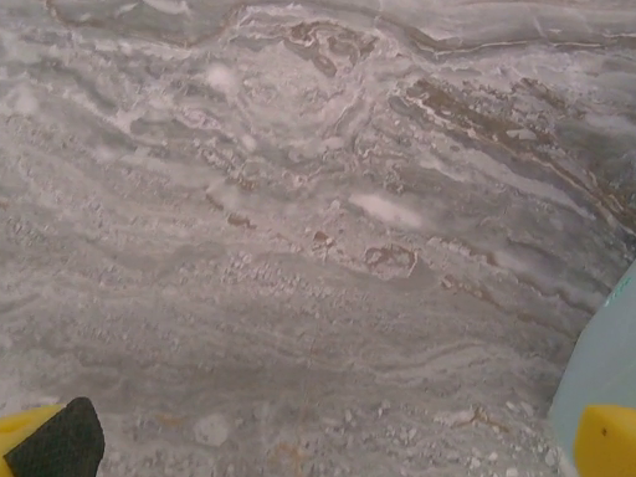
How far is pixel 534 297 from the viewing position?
19.9cm

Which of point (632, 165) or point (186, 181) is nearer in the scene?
point (186, 181)

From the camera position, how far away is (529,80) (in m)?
0.28

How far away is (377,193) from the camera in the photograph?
8.66 inches

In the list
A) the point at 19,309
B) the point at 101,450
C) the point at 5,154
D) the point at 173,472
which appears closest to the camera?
the point at 101,450

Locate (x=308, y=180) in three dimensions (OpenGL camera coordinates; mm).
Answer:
(-4, 26, -219)

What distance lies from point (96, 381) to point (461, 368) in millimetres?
127

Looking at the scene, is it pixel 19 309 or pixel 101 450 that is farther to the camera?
pixel 19 309

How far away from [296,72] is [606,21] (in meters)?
0.23

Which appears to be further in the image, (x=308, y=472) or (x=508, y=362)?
(x=508, y=362)

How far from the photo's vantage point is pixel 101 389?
157 mm

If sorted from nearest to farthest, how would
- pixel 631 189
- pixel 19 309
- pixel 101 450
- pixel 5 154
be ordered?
pixel 101 450 < pixel 19 309 < pixel 5 154 < pixel 631 189

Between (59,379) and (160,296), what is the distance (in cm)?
4.2

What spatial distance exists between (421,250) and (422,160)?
5.2 cm

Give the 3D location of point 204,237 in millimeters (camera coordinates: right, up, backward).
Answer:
(-45, 0, -195)

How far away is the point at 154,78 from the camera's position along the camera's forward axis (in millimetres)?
243

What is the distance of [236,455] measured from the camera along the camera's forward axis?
0.15 metres

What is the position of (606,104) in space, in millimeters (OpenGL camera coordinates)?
(168, 78, -281)

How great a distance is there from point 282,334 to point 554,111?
20.4 cm

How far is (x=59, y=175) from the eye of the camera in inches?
7.98

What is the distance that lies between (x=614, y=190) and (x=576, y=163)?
22 millimetres

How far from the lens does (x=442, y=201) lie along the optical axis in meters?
0.22

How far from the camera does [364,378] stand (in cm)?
17.1
